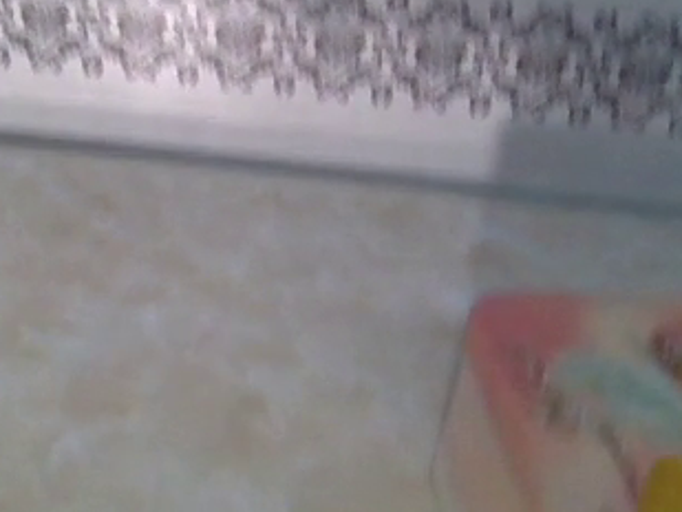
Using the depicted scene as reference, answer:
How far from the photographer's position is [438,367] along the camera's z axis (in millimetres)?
409

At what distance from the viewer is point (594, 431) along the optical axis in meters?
0.270

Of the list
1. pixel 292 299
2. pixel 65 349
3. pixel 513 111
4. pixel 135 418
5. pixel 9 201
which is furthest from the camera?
pixel 513 111

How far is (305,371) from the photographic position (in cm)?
39.4

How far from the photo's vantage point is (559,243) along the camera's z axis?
50.6cm

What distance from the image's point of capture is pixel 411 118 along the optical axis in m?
0.546

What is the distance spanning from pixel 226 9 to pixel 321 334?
21.0 cm

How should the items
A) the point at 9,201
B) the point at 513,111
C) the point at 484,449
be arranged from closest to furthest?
1. the point at 484,449
2. the point at 9,201
3. the point at 513,111

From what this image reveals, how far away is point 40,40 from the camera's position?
50.7 centimetres

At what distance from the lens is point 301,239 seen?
1.550ft

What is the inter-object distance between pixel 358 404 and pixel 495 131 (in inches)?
9.35

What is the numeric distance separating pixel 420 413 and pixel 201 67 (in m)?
0.257

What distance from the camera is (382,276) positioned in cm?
45.8

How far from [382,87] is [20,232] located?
23.3cm

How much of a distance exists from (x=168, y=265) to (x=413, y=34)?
0.204 meters

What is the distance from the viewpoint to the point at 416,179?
56.3 centimetres

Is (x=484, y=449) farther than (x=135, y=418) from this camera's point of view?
No

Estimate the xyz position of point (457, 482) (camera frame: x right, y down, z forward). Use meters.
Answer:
(0.040, 0.079, 0.323)

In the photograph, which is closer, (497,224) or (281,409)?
(281,409)

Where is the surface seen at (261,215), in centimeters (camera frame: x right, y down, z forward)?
(-4.5, -2.3, 48.7)

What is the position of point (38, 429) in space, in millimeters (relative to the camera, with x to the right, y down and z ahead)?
(-121, 70, 341)

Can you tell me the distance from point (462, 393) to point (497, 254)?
7.25 inches

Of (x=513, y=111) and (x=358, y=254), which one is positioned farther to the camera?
(x=513, y=111)
